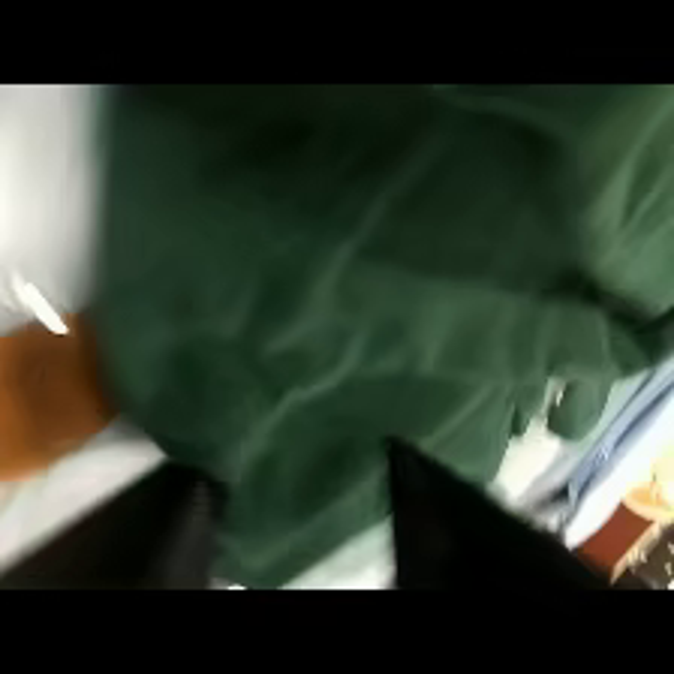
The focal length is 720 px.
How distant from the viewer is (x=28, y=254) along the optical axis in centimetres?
11.0
